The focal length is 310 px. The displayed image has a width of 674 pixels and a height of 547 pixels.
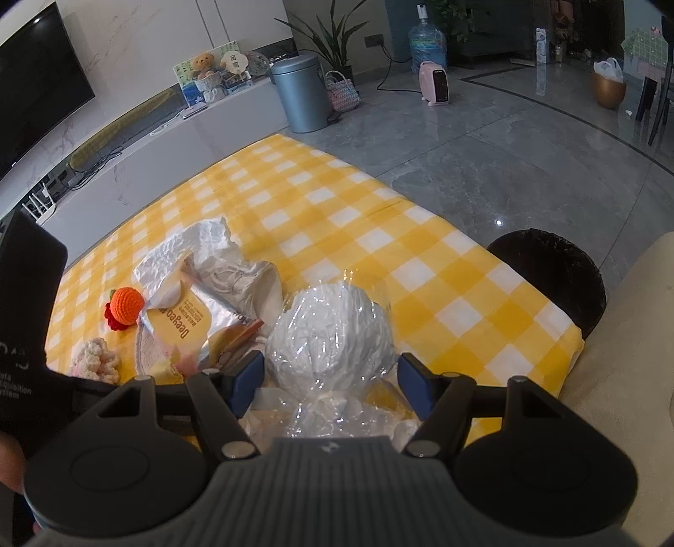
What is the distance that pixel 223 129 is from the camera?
143.8cm

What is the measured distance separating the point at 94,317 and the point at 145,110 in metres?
1.600

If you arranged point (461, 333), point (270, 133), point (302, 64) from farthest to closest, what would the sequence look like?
point (270, 133) > point (302, 64) > point (461, 333)

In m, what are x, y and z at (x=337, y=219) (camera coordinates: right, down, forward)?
(0.005, -0.068, 0.331)

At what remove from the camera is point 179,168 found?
1434mm

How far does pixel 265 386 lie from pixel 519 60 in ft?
11.167

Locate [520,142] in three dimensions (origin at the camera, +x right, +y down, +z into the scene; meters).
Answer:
(0.812, -0.609, 1.086)

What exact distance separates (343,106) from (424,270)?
1613 mm

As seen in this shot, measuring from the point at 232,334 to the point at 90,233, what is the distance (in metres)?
1.673

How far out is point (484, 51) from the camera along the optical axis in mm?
1872

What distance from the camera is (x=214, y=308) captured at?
0.229m

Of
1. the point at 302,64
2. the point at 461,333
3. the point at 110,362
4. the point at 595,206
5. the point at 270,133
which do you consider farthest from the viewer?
the point at 270,133

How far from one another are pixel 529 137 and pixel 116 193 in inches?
79.25

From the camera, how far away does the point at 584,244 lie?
0.705 m

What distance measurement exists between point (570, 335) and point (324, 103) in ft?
5.182

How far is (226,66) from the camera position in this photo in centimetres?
135.8

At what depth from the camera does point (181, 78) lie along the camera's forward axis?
1.318 metres

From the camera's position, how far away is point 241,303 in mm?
241

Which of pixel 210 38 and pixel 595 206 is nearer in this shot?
pixel 595 206

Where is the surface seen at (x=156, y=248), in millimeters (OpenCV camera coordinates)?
(-176, -34, 281)

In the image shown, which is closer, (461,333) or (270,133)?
(461,333)

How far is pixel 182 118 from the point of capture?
4.467ft

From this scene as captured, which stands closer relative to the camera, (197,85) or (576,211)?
(576,211)
